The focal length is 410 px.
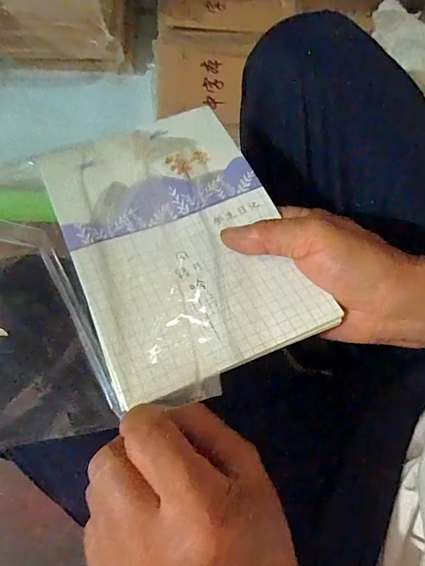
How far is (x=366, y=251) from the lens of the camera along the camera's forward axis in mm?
238

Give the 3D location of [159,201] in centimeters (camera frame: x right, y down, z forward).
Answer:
(-3.7, -5.6, 28.3)

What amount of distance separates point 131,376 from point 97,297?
5.3 cm

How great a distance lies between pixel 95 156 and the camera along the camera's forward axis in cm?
29.8

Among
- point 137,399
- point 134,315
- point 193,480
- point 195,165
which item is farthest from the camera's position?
point 195,165

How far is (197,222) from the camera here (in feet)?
0.91

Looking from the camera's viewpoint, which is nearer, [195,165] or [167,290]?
[167,290]

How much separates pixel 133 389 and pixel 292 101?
294mm

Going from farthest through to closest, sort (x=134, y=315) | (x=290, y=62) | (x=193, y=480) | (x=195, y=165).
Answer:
(x=290, y=62), (x=195, y=165), (x=134, y=315), (x=193, y=480)

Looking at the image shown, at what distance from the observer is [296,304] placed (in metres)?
0.25

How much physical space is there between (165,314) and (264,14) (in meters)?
0.53

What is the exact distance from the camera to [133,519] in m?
0.17

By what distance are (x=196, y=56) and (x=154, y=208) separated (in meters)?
0.40

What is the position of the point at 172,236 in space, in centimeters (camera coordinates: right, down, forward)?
(-2.7, -3.1, 27.3)

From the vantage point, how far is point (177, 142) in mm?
303

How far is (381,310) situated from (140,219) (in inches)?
6.46

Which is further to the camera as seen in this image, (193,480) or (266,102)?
(266,102)

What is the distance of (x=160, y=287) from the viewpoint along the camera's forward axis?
9.99 inches

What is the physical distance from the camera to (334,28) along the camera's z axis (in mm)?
336

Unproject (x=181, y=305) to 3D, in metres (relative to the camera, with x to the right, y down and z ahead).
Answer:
(-0.019, 0.014, 0.248)

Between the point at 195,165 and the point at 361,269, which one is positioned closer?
the point at 361,269

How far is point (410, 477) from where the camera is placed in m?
0.26

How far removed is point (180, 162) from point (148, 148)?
0.089ft
